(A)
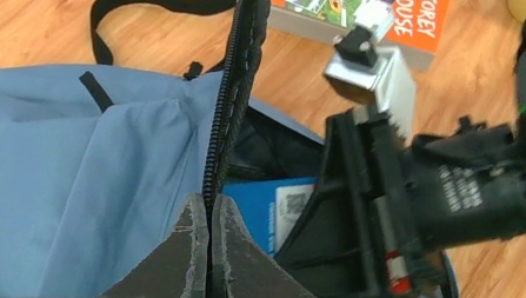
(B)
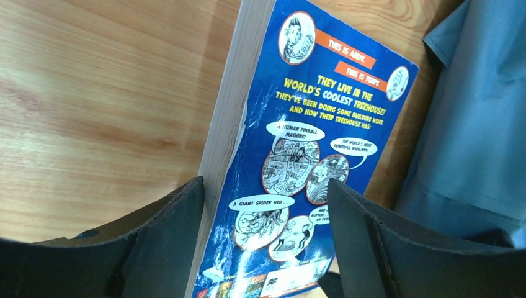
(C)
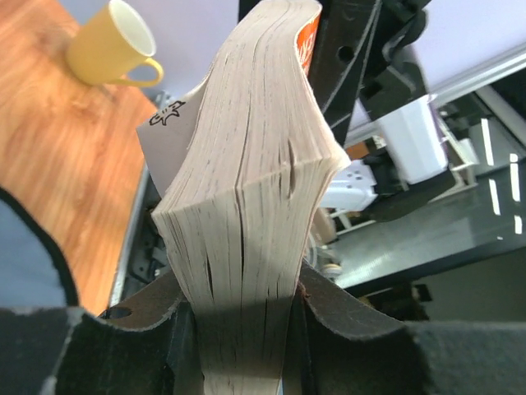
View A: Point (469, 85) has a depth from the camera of 50.3 cm.
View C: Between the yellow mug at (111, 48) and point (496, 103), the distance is 527.7 cm.
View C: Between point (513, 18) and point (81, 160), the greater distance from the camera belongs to point (513, 18).
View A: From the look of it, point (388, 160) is 26.0 cm from the camera.
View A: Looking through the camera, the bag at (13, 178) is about 33.3 cm away.
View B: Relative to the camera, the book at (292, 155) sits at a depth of 15.1 cm.
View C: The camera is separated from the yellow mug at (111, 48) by 44.9 cm.
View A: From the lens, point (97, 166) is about 34.1 cm away.
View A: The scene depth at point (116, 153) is 34.9 cm.
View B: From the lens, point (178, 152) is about 14.8 cm away.
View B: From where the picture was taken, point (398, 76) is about 17.1 cm away.
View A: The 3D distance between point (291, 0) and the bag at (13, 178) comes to 31.1 cm.
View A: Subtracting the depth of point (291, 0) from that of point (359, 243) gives -24.5 cm.
